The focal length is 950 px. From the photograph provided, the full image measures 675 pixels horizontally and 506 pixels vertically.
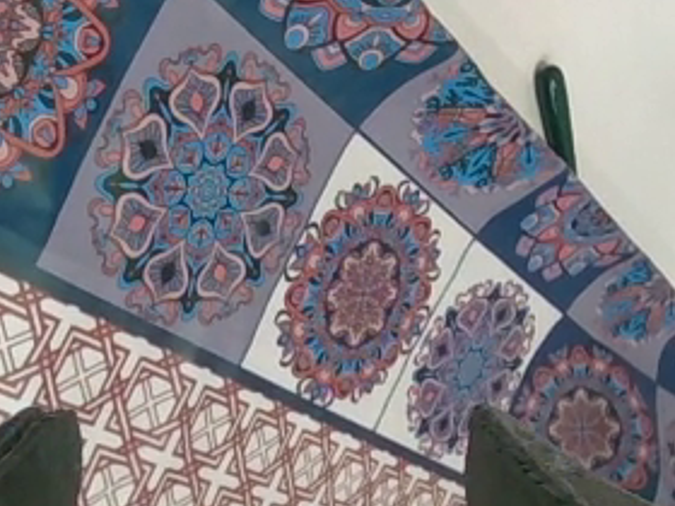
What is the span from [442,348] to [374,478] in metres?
0.079

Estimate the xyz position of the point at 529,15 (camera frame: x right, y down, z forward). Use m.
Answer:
(0.097, -0.120, 0.498)

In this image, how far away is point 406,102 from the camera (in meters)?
0.442

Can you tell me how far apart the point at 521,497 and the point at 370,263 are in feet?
1.120

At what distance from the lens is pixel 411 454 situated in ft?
1.707

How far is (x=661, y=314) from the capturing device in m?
0.655

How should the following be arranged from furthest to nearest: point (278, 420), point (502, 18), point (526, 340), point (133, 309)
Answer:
point (526, 340), point (502, 18), point (278, 420), point (133, 309)

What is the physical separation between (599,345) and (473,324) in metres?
0.140

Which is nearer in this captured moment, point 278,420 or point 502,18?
point 278,420

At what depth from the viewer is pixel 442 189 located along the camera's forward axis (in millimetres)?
480

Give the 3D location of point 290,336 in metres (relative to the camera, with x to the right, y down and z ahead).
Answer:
(-0.022, 0.038, 0.425)

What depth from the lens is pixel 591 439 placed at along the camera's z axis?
642 mm

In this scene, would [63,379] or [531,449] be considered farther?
[63,379]

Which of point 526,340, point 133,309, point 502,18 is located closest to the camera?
point 133,309

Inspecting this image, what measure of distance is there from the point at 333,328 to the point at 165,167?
0.133 meters

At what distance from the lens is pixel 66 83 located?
1.024 feet

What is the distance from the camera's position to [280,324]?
1.372 ft

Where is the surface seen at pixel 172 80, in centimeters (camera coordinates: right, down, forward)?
(-6.0, -6.2, 34.4)

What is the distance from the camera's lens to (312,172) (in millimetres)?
408

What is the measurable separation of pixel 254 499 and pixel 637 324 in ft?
1.058

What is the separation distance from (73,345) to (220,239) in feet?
0.246

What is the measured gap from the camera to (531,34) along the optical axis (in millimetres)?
505

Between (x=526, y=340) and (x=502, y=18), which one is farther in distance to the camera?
(x=526, y=340)
